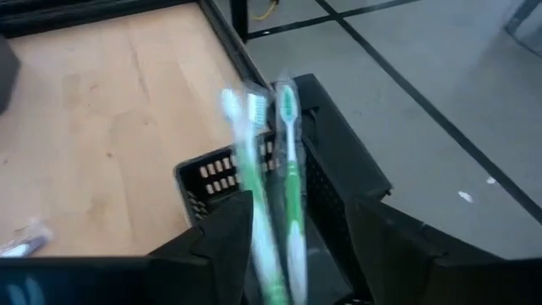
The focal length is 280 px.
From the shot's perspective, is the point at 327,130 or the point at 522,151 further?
the point at 522,151

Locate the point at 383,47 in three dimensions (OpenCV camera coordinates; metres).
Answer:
(0.738, -0.706, 1.806)

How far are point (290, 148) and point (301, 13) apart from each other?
206.5cm

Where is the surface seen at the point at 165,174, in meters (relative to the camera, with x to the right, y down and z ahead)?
(-0.106, 0.020, 0.271)

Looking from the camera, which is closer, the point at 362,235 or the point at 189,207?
the point at 362,235

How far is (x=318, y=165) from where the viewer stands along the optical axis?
0.724ft

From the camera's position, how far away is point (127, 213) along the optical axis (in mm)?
247

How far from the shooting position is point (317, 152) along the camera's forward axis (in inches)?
9.57

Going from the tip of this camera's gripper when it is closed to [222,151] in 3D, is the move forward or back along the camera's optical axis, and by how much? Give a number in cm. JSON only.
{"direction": "forward", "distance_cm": 11.6}

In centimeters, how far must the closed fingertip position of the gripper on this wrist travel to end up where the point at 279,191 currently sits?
11.0

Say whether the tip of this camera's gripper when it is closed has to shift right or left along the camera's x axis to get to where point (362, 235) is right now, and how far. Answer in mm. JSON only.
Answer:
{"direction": "right", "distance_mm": 19}

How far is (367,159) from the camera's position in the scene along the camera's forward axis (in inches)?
10.56

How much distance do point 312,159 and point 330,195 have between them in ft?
0.105

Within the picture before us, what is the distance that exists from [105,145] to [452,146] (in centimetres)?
154.1

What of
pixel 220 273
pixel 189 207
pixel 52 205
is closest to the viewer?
pixel 220 273

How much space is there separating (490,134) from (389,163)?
2.020 feet

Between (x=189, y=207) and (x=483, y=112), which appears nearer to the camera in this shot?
(x=189, y=207)

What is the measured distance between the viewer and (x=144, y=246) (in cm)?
23.2

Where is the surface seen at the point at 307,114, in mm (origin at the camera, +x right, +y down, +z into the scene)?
(36, -39, 273)

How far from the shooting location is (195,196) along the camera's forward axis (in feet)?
0.731

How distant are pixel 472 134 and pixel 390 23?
1.034m

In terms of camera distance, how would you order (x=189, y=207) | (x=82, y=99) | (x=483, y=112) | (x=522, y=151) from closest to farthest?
(x=189, y=207), (x=82, y=99), (x=522, y=151), (x=483, y=112)

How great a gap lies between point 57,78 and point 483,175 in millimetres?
1602

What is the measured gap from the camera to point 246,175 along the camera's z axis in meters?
0.215

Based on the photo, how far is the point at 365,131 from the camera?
1.407 m

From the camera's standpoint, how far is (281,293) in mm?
191

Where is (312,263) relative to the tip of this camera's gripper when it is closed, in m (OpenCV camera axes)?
(0.022, 0.070, 0.110)
